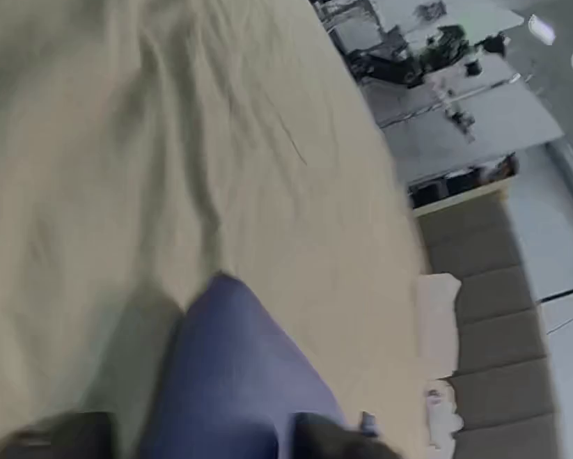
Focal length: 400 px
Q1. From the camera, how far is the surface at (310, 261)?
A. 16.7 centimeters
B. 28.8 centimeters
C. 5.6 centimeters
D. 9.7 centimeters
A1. B

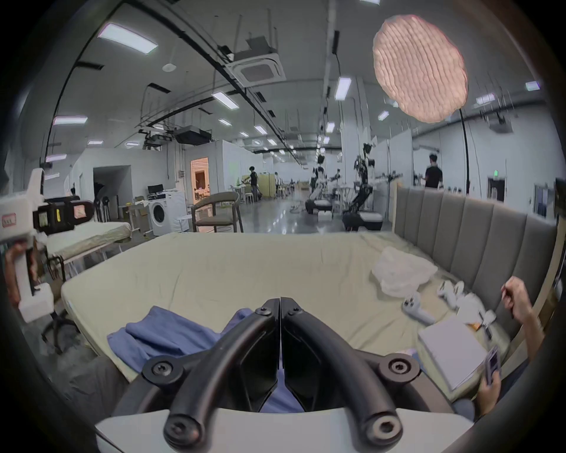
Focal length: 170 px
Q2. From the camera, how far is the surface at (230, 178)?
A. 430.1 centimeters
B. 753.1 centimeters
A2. B

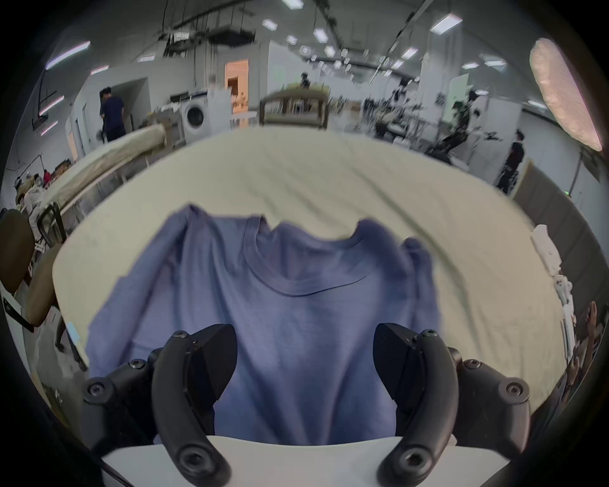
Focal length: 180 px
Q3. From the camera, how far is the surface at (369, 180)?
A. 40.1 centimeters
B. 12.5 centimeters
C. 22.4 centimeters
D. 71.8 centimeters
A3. A

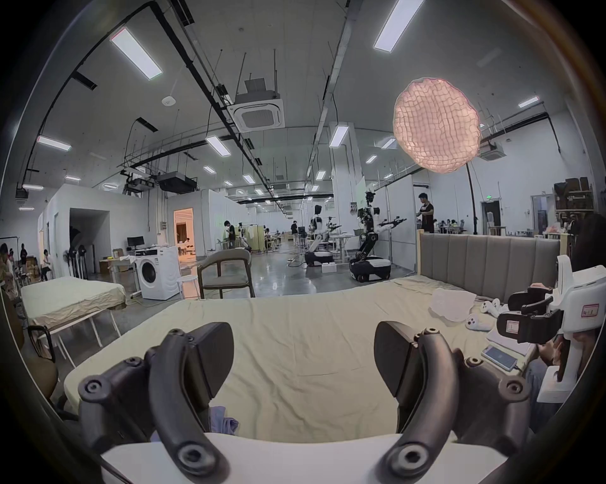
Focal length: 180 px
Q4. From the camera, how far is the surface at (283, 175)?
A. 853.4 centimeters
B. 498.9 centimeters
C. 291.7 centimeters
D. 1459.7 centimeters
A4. A

